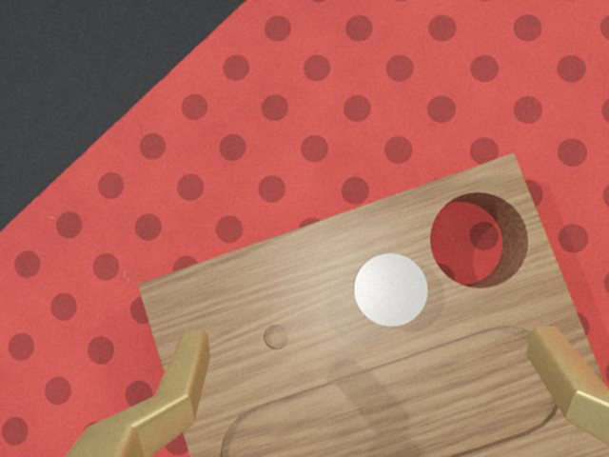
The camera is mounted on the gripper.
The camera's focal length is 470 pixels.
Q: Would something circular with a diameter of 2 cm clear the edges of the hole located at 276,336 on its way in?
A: No.
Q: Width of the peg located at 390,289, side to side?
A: 3 cm.
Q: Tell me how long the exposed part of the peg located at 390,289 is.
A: 1 cm.
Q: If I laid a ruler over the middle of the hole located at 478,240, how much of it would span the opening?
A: 4 cm.
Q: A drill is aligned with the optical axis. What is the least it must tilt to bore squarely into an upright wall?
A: 84°.
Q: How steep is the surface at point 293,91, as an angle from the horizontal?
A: 0°.
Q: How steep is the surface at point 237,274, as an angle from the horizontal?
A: 0°.
